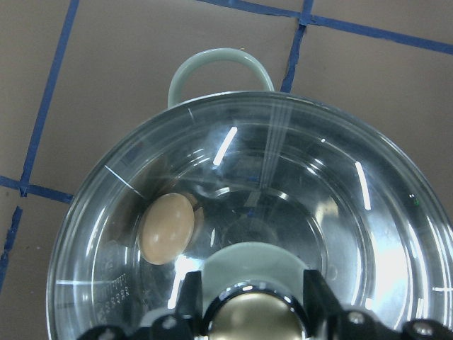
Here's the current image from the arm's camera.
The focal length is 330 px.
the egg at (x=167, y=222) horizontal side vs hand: left
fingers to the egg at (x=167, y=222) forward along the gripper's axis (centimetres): 9.4
